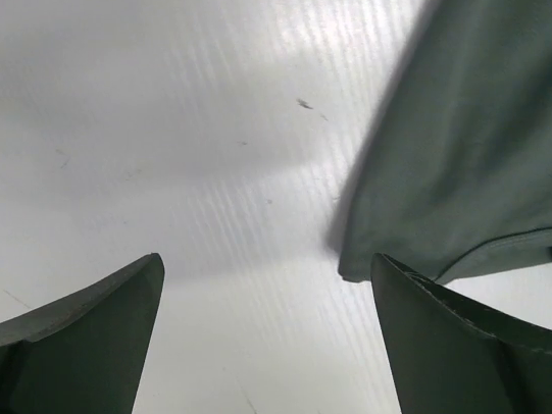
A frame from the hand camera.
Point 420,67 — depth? The camera is 7 in from point 420,67.
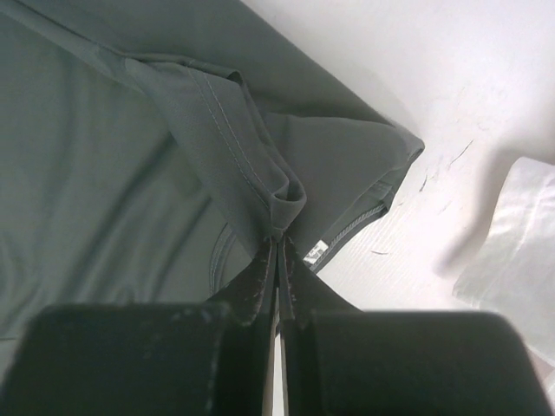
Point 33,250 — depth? The camera is 10 in from point 33,250.
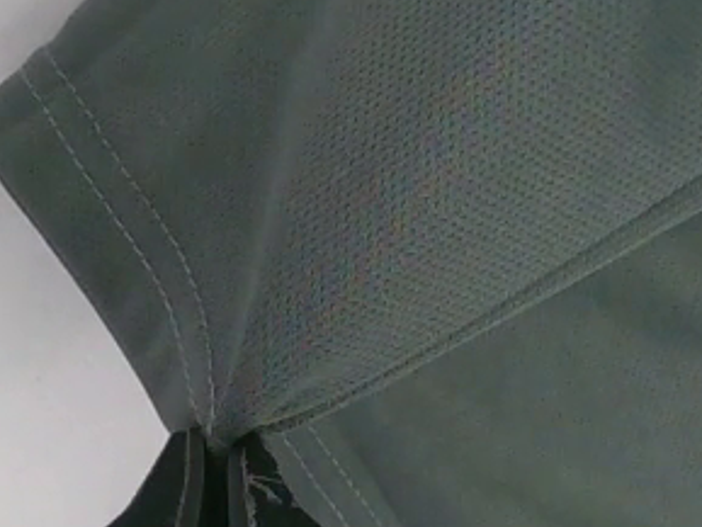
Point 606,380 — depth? The camera is 8 in from point 606,380.
